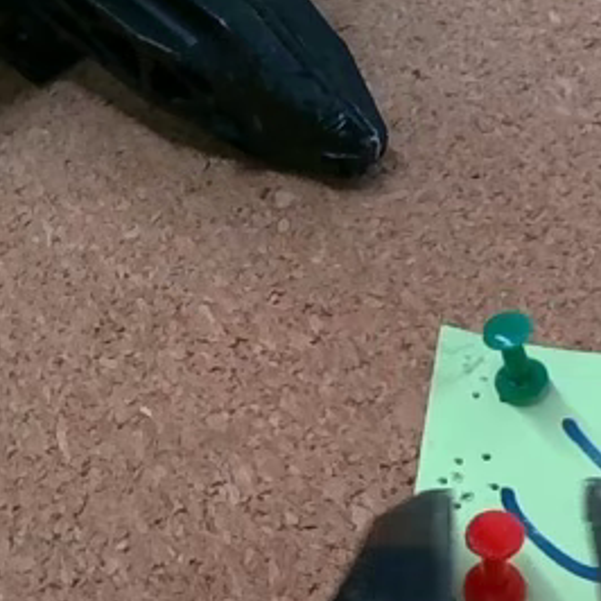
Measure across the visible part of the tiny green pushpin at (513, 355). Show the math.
Real span ≈ 1.4 cm
Endpoints: (500, 315), (529, 404)
Span in pixels = √((529 − 500)² + (404 − 315)²) = 94 px
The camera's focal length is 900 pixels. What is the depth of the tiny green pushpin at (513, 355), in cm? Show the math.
Depth = focal length × real span / span in pixels = 900 × 1.4 / 94 = 13.4 cm
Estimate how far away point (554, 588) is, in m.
0.11
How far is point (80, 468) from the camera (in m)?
0.13
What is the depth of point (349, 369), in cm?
13.5
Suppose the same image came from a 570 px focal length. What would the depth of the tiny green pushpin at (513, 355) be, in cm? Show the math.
Depth = focal length × real span / span in pixels = 570 × 1.4 / 94 = 8.5 cm
